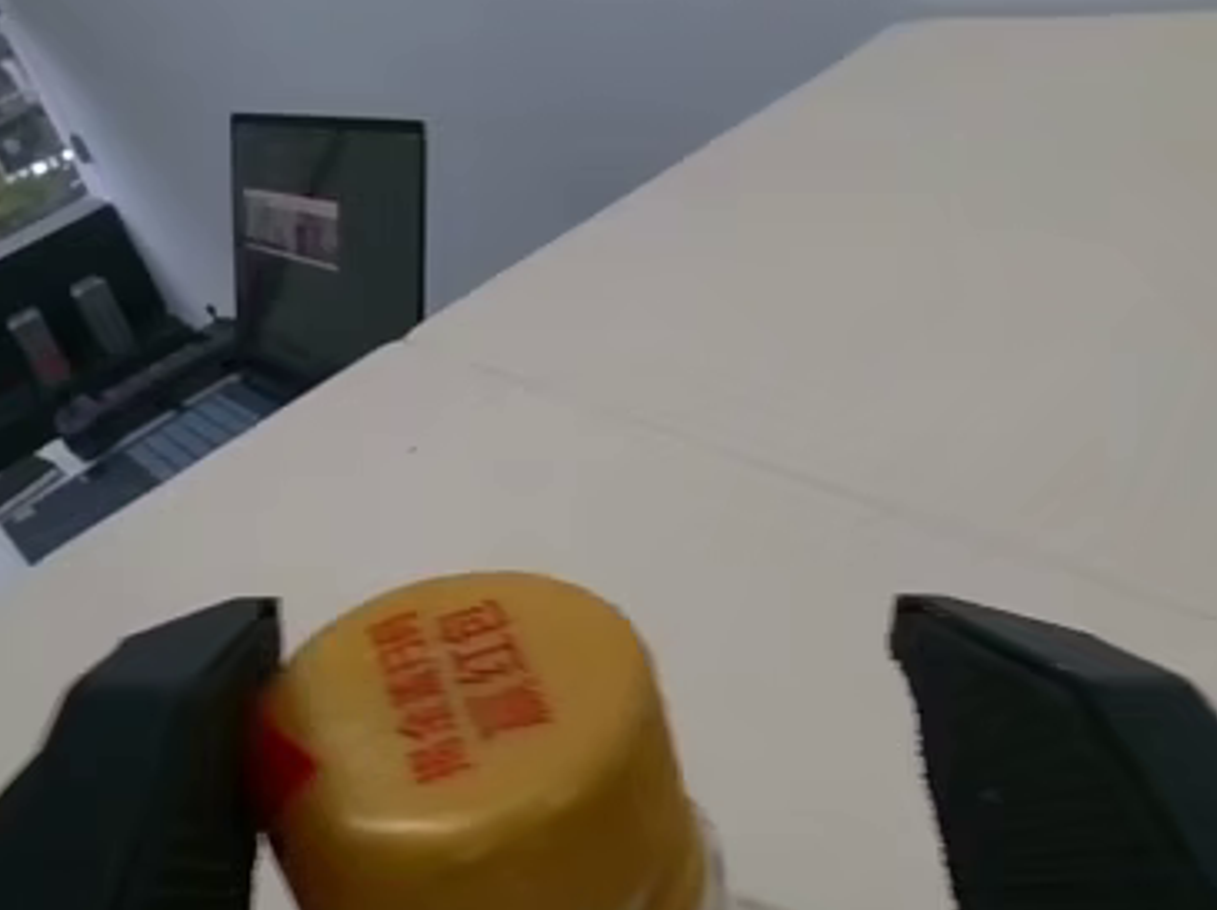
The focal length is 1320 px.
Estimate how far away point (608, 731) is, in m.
0.077
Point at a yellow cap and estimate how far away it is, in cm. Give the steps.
Pixel: (488, 831)
Edge pixels: (287, 874), (671, 760)
Size in pixels = √((671 - 287)² + (874 - 760)²) = 401 px
Physical size ≈ 2.4 cm
Depth = focal length × physical size / size in pixels = 1320 × 2.4 / 401 = 7.9 cm
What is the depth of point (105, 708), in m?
0.078
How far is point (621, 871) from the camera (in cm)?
7.7
